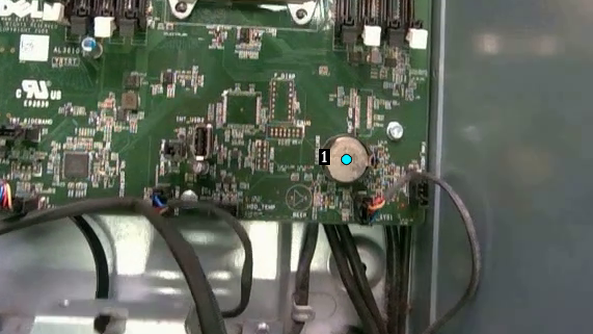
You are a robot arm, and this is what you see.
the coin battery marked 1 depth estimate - 7.3 inches.
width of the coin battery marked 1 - 0.8 inches.
